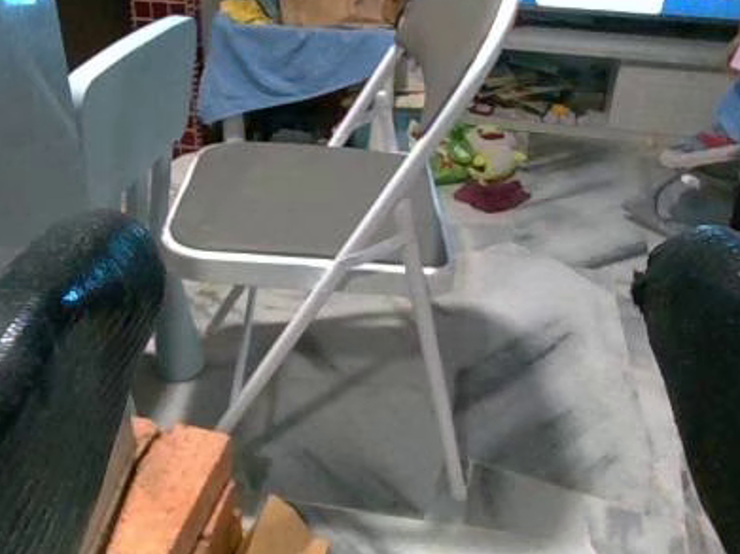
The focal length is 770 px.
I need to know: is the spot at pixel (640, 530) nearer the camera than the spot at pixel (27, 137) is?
no
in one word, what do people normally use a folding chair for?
sitting
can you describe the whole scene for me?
a grey and white folding chair stands on a pale, marked floor, next to a small light-coloured chair. there are orange brick-like blocks in the near left corner and a green toy on the floor further back. behind them are a blue cloth, a low white unit with cluttered shelves and part of a bright screen.
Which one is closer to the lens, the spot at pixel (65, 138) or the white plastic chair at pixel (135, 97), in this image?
The closer one is the spot at pixel (65, 138).
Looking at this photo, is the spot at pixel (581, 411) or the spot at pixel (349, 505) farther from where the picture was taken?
The farther one is the spot at pixel (581, 411).
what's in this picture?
a cluttered room with a folding chair in the middle, a smaller pale chair beside it, and black gripper fingers at the edges.
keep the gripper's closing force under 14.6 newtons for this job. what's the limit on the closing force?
14.6 newtons
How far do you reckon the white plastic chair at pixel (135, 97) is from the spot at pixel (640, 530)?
Close to 907 mm.
